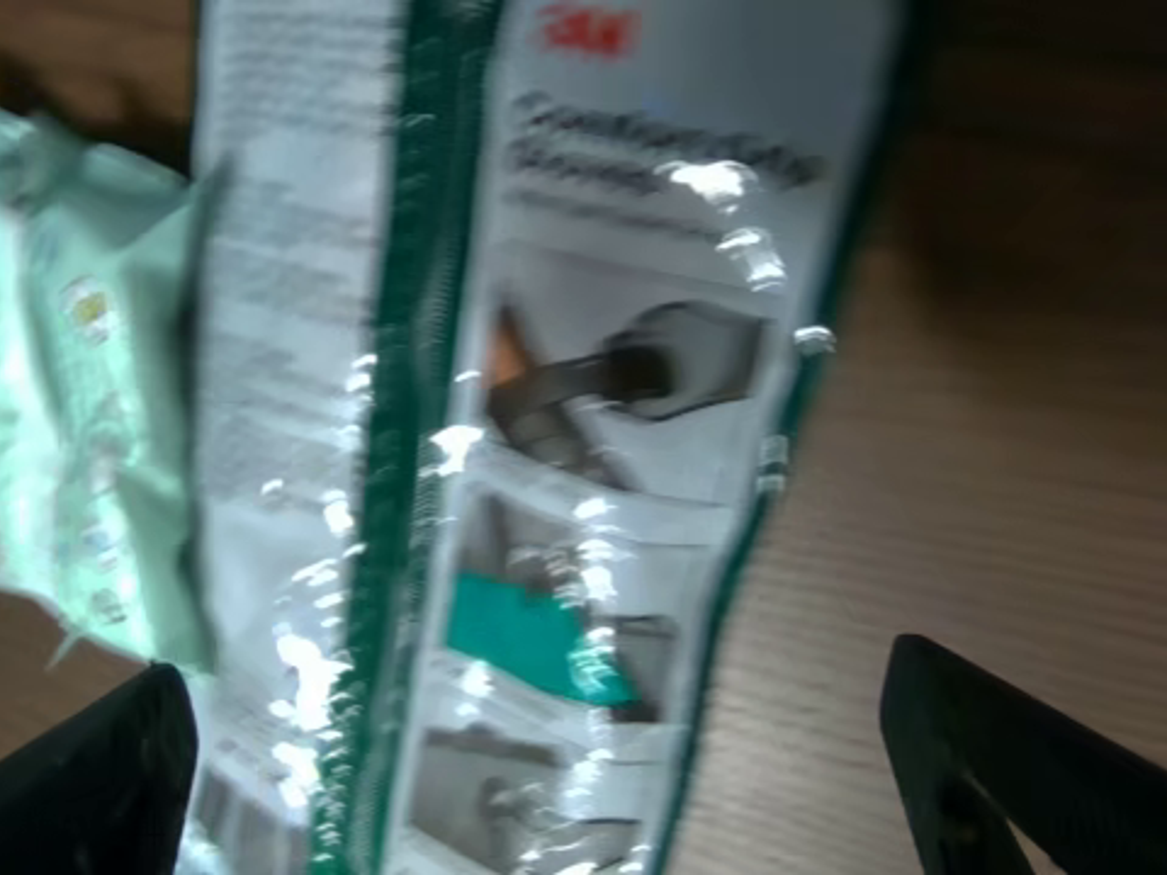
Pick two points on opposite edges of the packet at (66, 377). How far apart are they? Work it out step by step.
Actual size ~ 12.2 cm
Opposite edges: (58, 128), (75, 638)
Size in the image = sqrt((75 - 58)**2 + (638 - 128)**2) = 510 px
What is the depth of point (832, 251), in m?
0.126
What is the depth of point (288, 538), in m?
0.174
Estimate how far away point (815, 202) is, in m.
0.123
